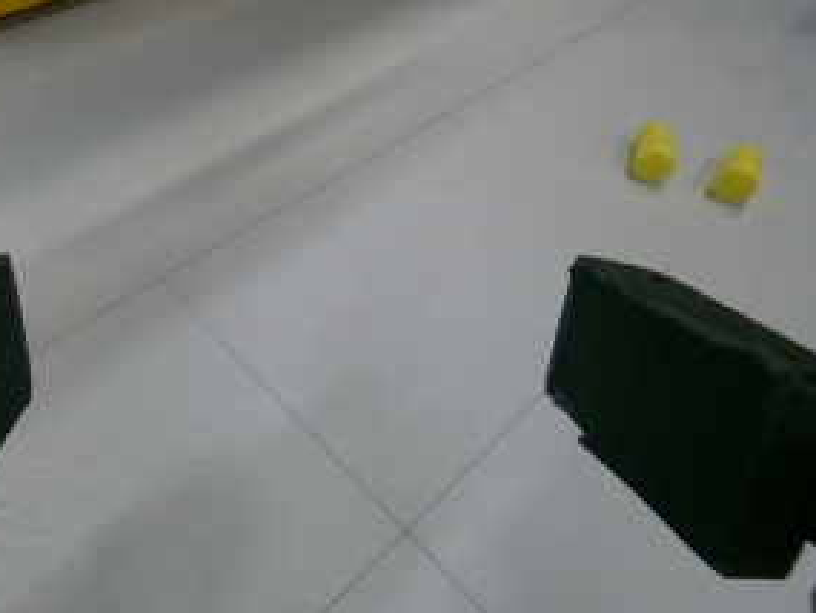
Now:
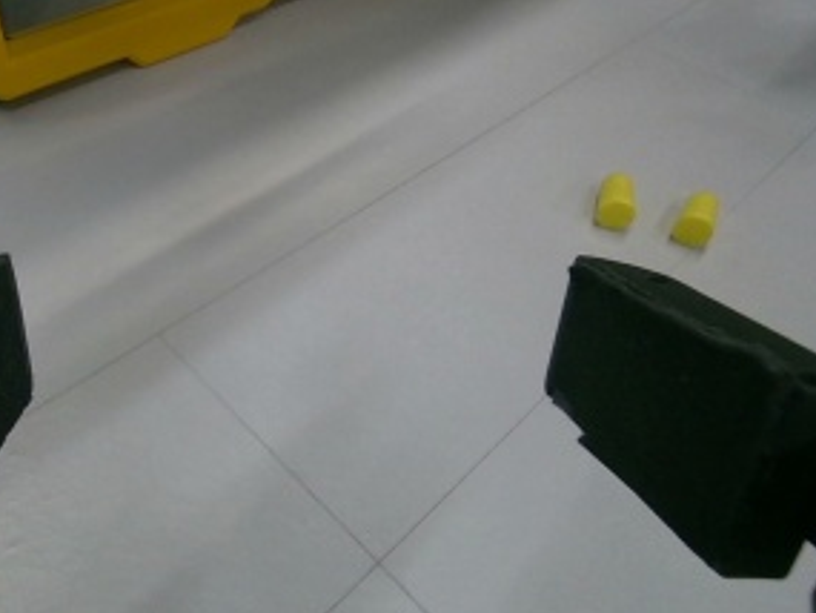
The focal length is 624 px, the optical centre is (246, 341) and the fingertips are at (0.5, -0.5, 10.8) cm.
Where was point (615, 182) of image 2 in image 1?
[652, 130]
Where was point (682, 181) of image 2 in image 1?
[720, 133]
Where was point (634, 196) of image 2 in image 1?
[672, 145]
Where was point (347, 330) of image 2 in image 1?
[368, 280]
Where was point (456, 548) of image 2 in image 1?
[489, 517]
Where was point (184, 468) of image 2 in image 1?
[191, 425]
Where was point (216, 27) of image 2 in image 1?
out of view
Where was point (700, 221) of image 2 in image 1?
[744, 175]
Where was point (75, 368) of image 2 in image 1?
[69, 313]
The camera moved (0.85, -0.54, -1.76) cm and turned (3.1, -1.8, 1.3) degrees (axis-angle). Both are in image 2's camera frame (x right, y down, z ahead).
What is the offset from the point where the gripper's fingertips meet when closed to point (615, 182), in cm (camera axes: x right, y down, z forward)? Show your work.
Match in image 1: (652, 130)
Lens distortion: small
Without the rotation = (652, 130) rotated by (-3.1, 1.8, -1.3) degrees = (669, 154)
Disparity in x = 669 − 615 = 54 px
Pixels from centre = 669 − 246 = 423 px
Depth = (focal length × move right − pixels from centre × move ahead) ÷ disparity = (624 × 0.85 − 423 × (-1.76)) ÷ 54 = (530.4 − (-744.48)) ÷ 54 = 1274.88 ÷ 54 = 23.6 cm
Right of the camera ≈ 14.1 cm
Down from the camera ≈ -6.1 cm
From the fingertips = (right, down, depth) − fingertips = (14.1, -6.1, 23.6) − (0.5, -0.5, 10.8) = (13.6, -5.6, 12.8) cm
Would the fingertips close on that exact spot? no
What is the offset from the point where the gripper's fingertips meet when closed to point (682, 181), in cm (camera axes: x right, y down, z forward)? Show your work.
Match in image 1: (720, 133)
Lens distortion: small
Without the rotation = (720, 133) rotated by (-3.1, 1.8, -1.3) degrees = (739, 154)
Disparity in x = 739 − 682 = 57 px
Pixels from centre = 739 − 246 = 493 px
Depth = (focal length × move right − pixels from centre × move ahead) ÷ disparity = (624 × 0.85 − 493 × (-1.76)) ÷ 57 = (530.4 − (-867.68)) ÷ 57 = 1398.08 ÷ 57 = 24.5 cm
Right of the camera ≈ 17.3 cm
Down from the camera ≈ -6.4 cm
From the fingertips = (right, down, depth) − fingertips = (17.3, -6.4, 24.5) − (0.5, -0.5, 10.8) = (16.8, -5.9, 13.7) cm
Would the fingertips close on that exact spot? no
